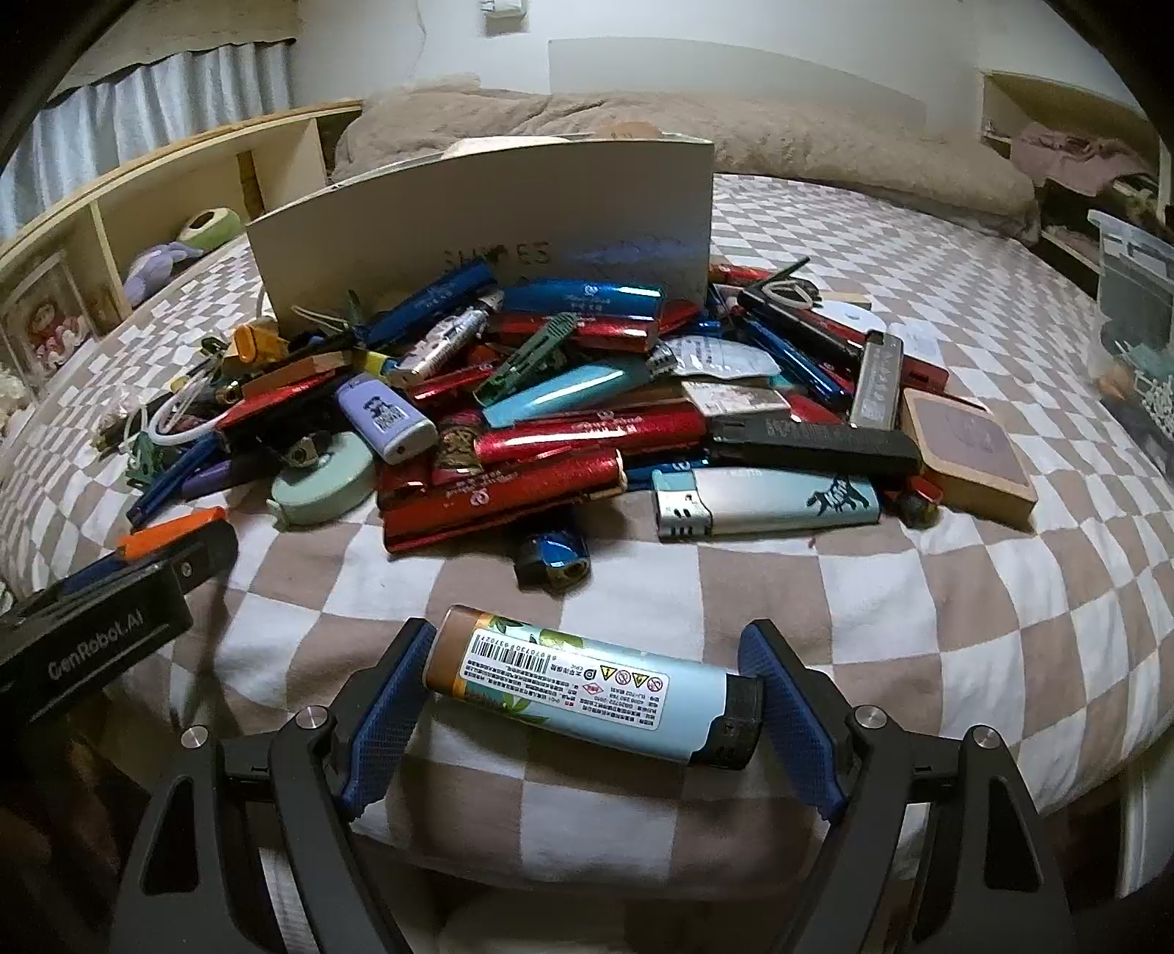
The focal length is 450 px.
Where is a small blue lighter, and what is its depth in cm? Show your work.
Location: (555, 557)
Edge pixels: (515, 572), (588, 554)
Span in pixels = sqrt((588 - 515)^2 + (572 - 554)^2) = 75 px
Actual span ≈ 2.2 cm
Depth = focal length * actual span / span in pixels = 450 * 2.2 / 75 = 13.2 cm
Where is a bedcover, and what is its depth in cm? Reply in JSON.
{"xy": [954, 587], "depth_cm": 11.5}
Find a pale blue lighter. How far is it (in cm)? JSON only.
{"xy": [587, 686], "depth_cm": 9.6}
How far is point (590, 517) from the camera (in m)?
0.150
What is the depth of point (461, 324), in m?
0.209
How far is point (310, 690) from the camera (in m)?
0.108
